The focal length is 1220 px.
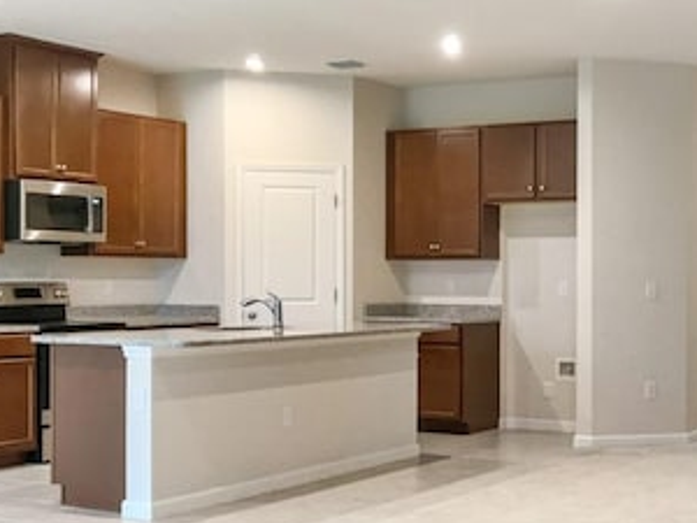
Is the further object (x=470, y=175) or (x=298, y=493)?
(x=470, y=175)

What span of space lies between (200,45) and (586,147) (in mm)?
2715

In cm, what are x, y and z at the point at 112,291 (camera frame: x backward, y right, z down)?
(-925, -171, 23)

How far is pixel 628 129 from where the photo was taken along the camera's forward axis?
8458mm

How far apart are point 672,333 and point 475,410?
1.69 meters

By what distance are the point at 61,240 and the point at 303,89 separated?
227 cm

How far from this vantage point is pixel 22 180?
26.7 feet

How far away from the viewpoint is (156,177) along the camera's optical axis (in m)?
9.25

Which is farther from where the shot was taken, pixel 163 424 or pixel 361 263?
pixel 361 263

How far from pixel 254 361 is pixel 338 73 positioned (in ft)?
11.3

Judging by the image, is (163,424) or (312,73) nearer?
(163,424)

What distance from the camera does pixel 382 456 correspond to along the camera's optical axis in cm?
756

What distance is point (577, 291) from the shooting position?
354 inches

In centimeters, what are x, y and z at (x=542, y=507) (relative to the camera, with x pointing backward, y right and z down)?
(-612, 99, 126)

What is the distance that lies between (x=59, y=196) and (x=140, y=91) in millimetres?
1488

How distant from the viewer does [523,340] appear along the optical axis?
9547mm

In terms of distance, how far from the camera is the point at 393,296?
10.0 metres

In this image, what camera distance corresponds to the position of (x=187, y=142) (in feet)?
31.1

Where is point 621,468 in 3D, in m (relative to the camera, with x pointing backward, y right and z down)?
(-7.39, 1.69, 1.29)

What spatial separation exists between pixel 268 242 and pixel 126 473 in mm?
3502

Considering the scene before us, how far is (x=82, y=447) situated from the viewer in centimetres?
634
